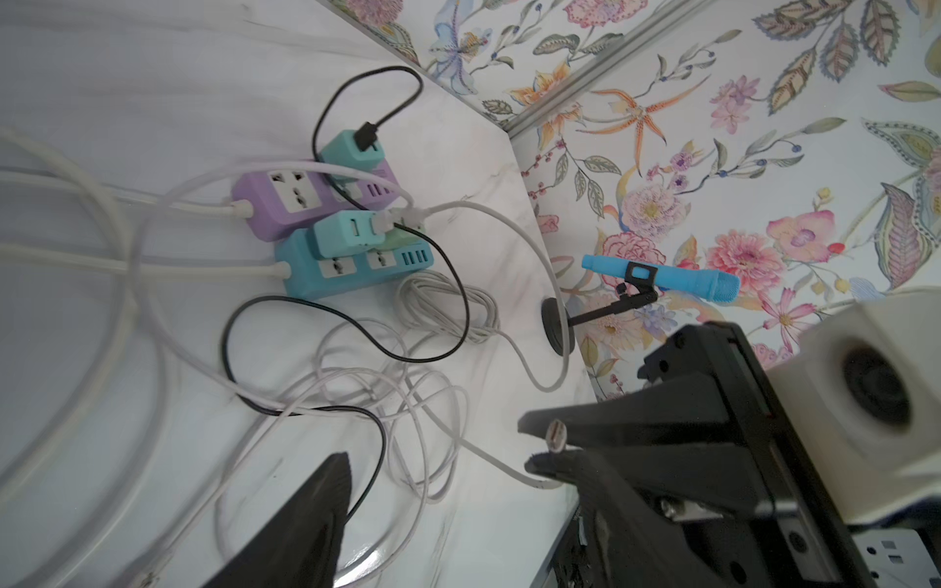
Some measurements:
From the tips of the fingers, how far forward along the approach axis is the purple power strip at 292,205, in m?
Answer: 0.198 m.
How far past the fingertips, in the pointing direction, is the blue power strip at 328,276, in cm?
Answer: 17.9 cm.
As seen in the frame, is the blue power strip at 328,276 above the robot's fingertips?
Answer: Yes.
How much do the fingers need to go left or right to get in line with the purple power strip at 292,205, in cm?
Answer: Left 13.7 cm.
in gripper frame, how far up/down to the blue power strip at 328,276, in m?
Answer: Down 0.025 m.
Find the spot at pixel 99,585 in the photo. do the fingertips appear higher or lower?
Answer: Higher.
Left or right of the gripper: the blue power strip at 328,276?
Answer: Left.
